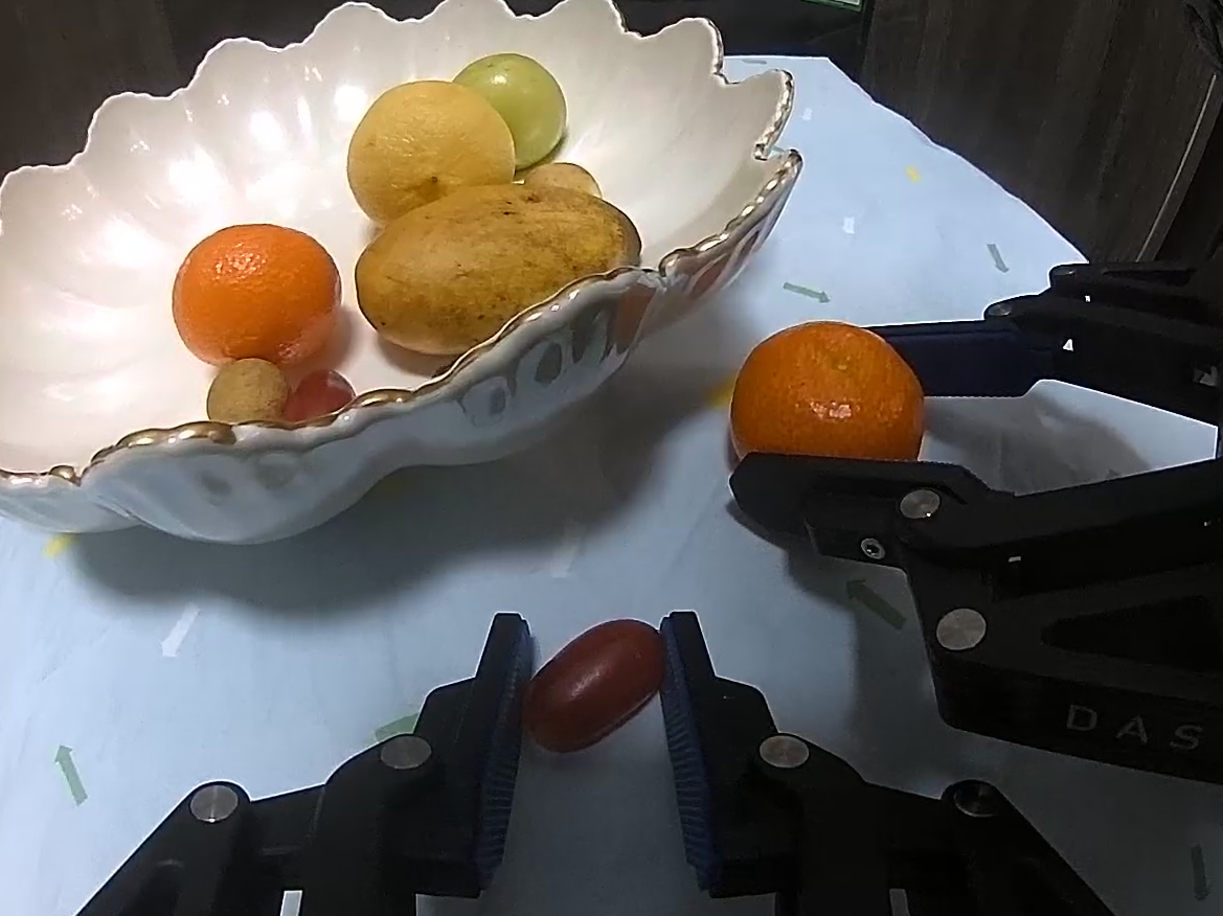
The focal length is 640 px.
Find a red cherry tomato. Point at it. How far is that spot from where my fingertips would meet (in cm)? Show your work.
Where the fingertips would meet: pixel (590, 636), depth ≈ 13.1 cm
Red cherry tomato: pixel (593, 687), depth ≈ 10.8 cm
Forward = object depth - fingertip depth = 10.8 - 13.1 = -2.3 cm
Right of the fingertips ≈ 0.1 cm
Down from the fingertips ≈ 0.3 cm
Total distance = sqrt(forward^2 + right^2 + down^2) = sqrt((-2.3)^2 + 0.1^2 + 0.3^2) = 2.3 cm
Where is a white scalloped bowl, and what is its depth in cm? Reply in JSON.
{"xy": [78, 345], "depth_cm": 16.3}
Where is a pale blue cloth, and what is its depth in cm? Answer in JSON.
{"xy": [78, 701], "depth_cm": 11.1}
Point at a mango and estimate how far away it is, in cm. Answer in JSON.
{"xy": [497, 267], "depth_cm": 14.7}
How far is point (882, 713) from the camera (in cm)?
11.5
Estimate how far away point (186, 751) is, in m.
0.11
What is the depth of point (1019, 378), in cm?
12.3
